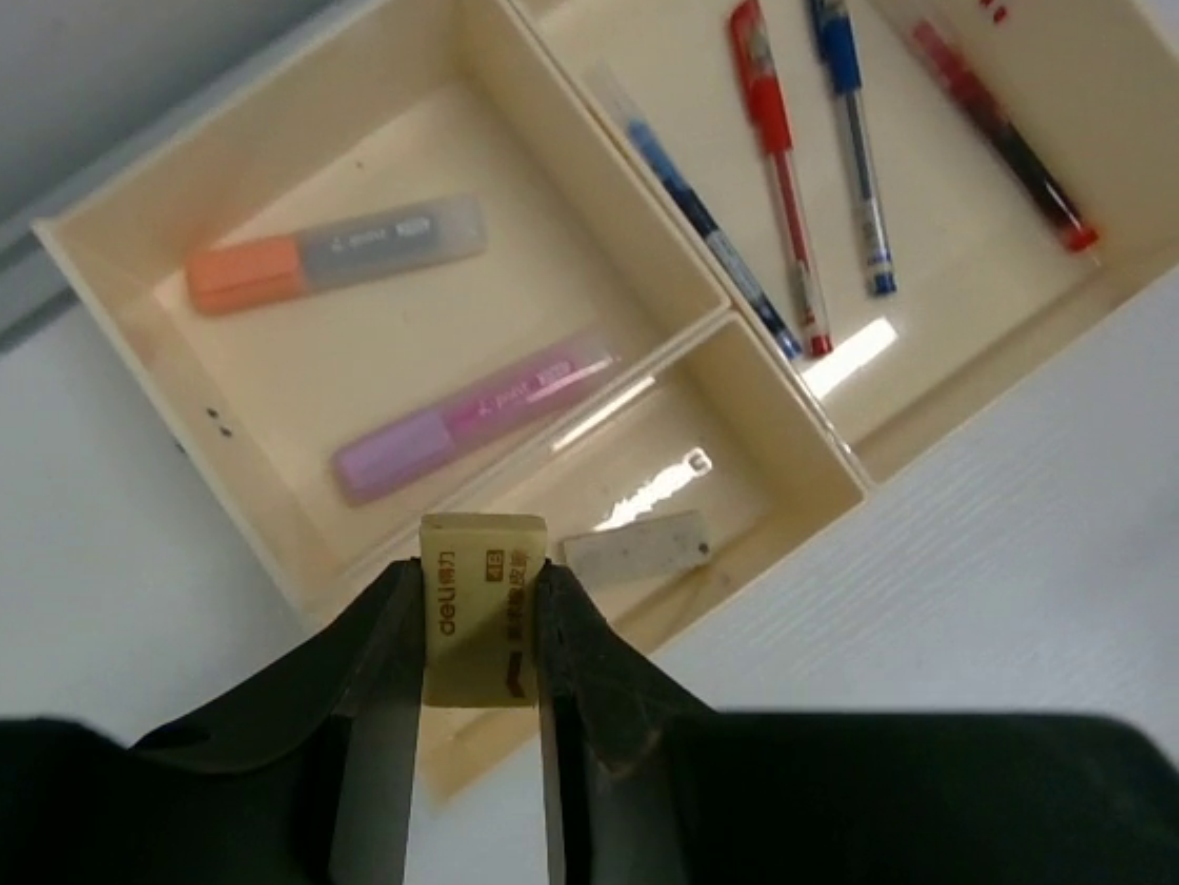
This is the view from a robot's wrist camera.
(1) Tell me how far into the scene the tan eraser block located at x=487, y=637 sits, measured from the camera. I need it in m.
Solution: Around 0.139 m
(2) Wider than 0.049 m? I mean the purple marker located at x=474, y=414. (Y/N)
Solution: N
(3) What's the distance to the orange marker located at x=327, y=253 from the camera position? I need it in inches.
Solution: Around 12.3 in
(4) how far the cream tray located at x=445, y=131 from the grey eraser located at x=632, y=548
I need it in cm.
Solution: Around 18.2 cm
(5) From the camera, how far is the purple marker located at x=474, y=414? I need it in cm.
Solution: Around 31.0 cm
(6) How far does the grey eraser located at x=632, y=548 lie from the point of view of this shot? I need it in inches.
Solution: Around 12.4 in
